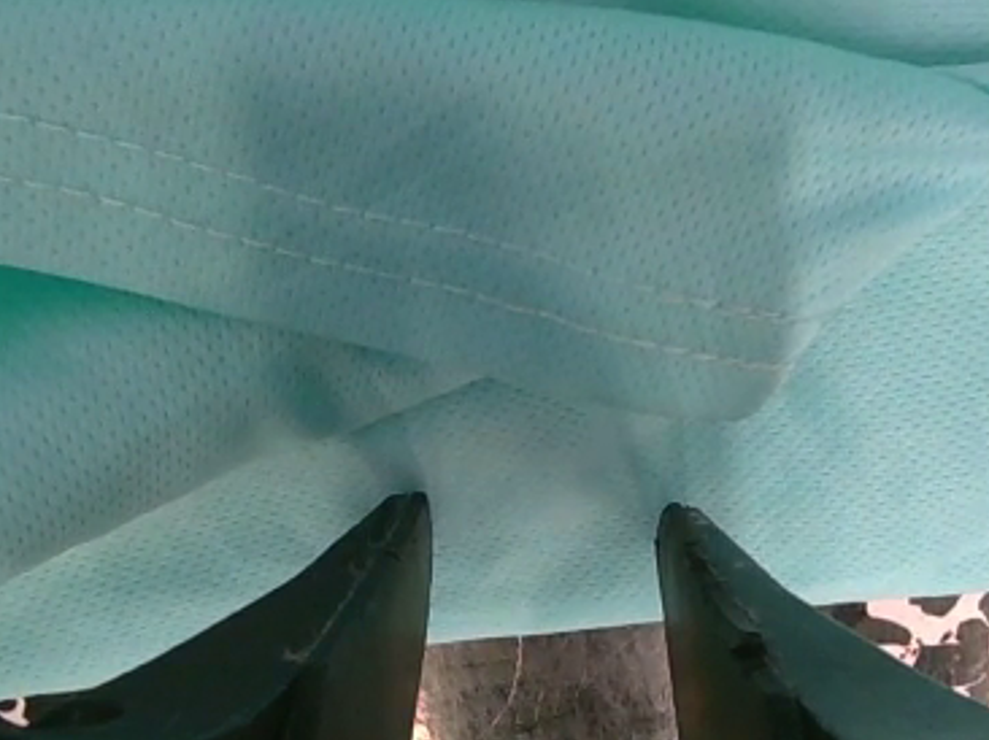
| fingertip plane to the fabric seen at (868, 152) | 12mm |
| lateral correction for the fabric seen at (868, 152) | Right |
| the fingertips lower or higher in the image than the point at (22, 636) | Higher |
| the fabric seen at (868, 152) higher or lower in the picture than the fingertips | Higher |
